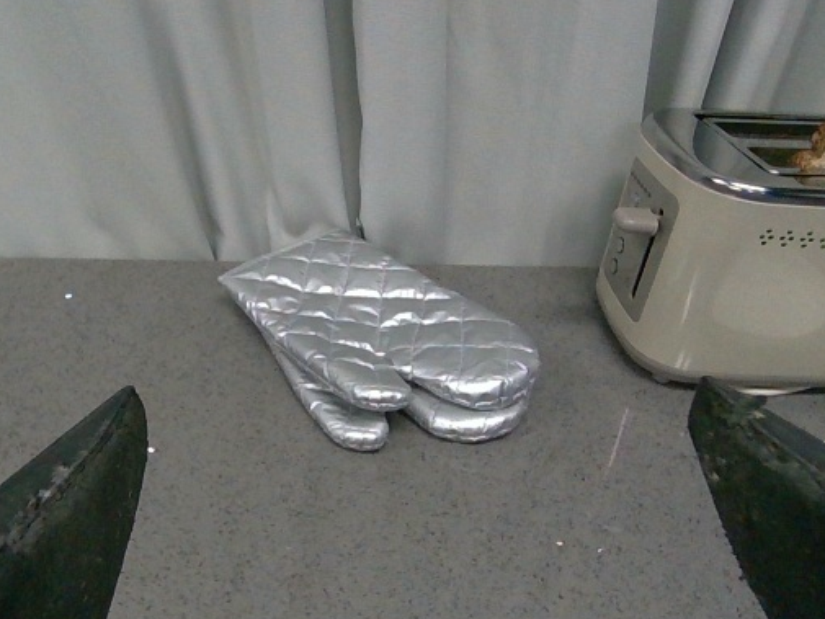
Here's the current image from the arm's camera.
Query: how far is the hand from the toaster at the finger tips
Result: It measures 17.4 in.
